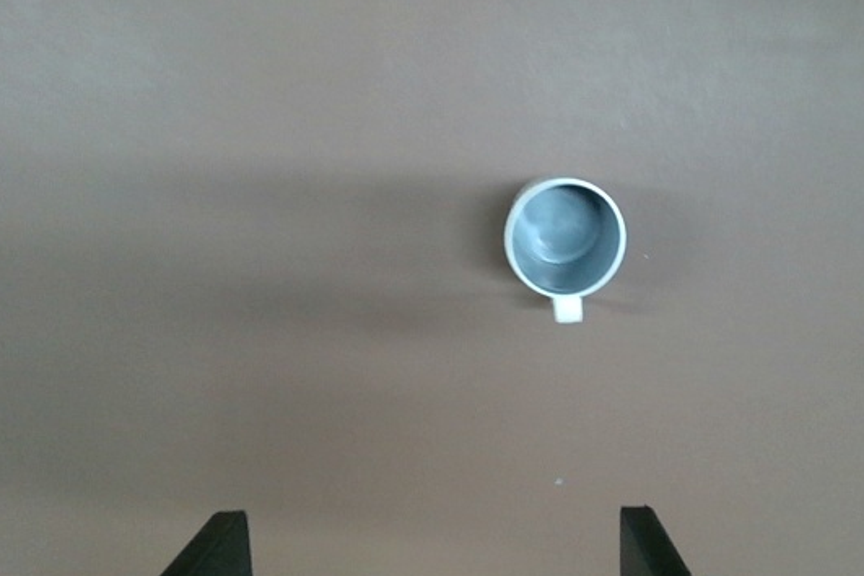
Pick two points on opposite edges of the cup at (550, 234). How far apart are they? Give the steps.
Physical size ≈ 9.5 cm
Edges: (511, 206), (610, 277)
Size in the image = √((610 - 511)² + (277 - 206)²) = 122 px
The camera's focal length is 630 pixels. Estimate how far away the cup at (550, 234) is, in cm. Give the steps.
Distance from the camera = focal length · physical size / size in the image = 630 · 9.5 / 122 = 49.1 cm
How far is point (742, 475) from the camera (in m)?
0.583
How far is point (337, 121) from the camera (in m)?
0.526
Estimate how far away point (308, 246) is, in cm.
55.4
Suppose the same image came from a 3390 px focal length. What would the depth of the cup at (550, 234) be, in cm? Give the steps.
Distance from the camera = focal length · physical size / size in the image = 3390 · 9.5 / 122 = 264.0 cm
